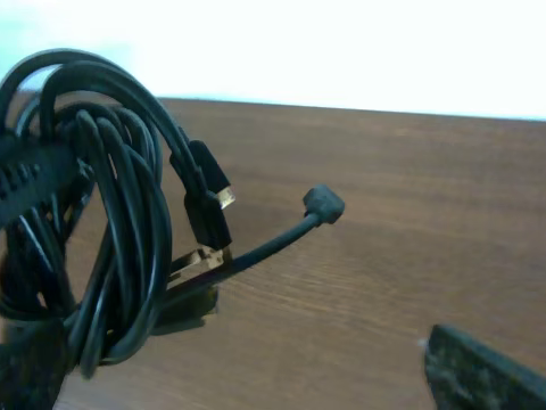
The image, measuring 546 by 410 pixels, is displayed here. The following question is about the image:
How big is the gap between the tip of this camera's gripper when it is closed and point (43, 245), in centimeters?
11.5

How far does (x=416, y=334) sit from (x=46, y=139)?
301mm

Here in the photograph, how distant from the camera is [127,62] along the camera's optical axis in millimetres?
487

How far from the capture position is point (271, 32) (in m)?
0.388

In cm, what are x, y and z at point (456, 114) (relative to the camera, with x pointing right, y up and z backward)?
(20.1, 9.9, -41.5)

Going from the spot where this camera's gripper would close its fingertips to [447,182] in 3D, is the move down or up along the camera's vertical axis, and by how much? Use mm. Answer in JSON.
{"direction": "up", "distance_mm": 57}

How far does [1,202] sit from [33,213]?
0.50 inches

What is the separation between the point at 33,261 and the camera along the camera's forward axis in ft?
0.508

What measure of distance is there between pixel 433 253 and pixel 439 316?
56 millimetres

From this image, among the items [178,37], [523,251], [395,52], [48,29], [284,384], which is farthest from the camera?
[48,29]

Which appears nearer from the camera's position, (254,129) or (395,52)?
(395,52)

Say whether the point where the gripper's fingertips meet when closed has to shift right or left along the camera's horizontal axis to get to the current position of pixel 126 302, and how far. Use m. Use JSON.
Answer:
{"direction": "left", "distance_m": 0.048}

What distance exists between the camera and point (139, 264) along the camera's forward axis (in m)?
0.135

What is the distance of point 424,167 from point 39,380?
0.382m

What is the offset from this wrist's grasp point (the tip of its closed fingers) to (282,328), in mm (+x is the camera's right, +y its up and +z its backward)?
(14, -76, -239)

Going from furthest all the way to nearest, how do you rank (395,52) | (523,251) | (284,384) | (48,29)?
(48,29) → (395,52) → (523,251) → (284,384)

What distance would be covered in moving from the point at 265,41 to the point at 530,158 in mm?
292

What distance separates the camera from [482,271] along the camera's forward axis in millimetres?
328

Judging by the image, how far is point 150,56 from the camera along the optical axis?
0.466m

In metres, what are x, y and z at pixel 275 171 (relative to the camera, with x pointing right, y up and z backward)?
(0.003, 0.038, -0.423)

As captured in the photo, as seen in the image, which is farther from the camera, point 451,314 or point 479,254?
point 479,254

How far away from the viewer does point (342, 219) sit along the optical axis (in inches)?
14.84

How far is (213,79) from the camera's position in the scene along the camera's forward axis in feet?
1.547

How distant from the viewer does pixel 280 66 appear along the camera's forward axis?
42.6 cm

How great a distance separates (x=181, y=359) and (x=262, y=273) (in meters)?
0.109

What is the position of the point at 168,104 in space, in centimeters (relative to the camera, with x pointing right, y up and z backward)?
(-14.9, 14.4, -51.9)

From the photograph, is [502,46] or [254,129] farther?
[254,129]
